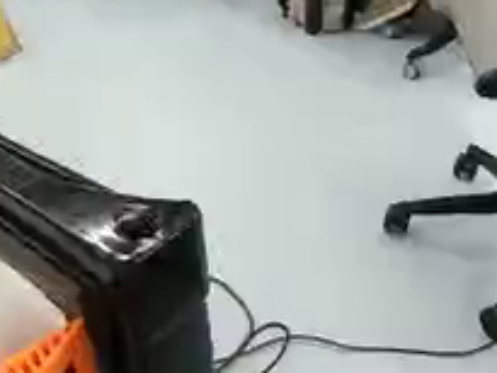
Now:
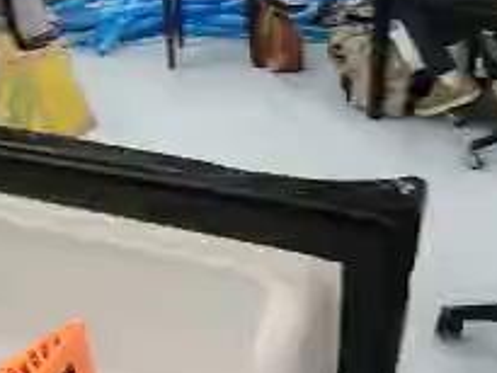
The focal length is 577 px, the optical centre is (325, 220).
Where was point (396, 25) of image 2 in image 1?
out of view
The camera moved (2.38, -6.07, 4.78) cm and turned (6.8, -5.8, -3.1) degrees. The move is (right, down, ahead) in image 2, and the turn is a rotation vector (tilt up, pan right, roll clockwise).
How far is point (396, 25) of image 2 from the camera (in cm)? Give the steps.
Match in image 1: out of view, so can't triangulate
Depth by eye ≈ 235.1 cm
